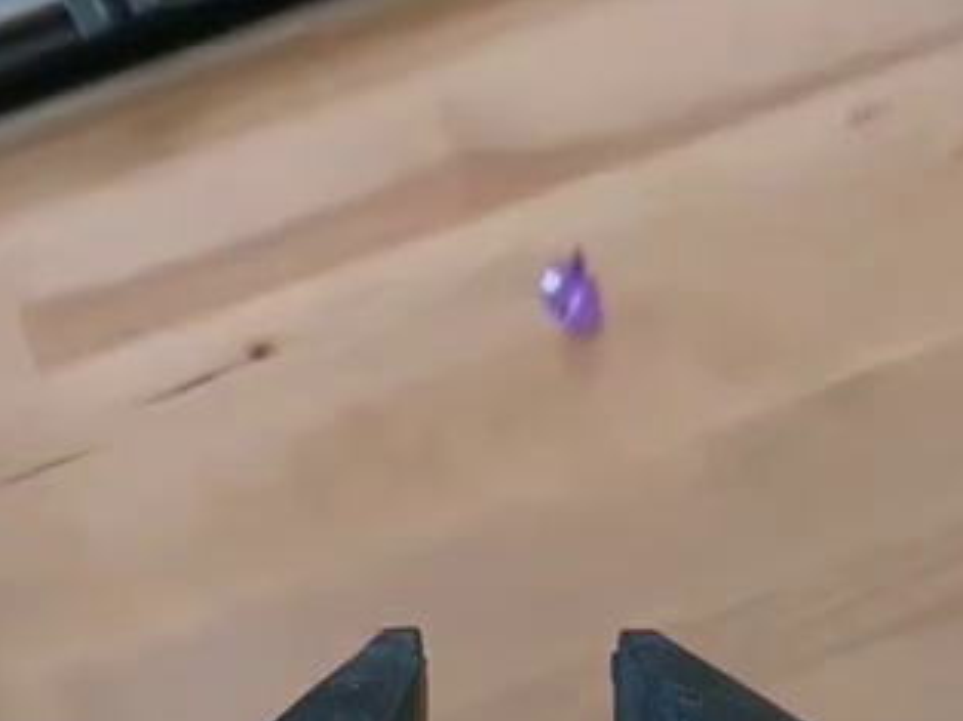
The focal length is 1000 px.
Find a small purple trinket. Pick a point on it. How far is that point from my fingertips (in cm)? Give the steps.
Where the fingertips would meet: at (530, 681), depth: about 11.0 cm
Small purple trinket: at (571, 296), depth: about 28.9 cm
Forward = object depth - fingertip depth = 28.9 - 11.0 = 17.9 cm
Right of the fingertips: about 2.9 cm
Down from the fingertips: about -8.1 cm
Distance = sqrt(forward^2 + right^2 + down^2) = sqrt(17.9^2 + 2.9^2 + (-8.1)^2) = 19.9 cm
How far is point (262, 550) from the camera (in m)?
0.275
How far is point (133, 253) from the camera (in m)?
0.304
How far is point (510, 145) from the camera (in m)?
0.305
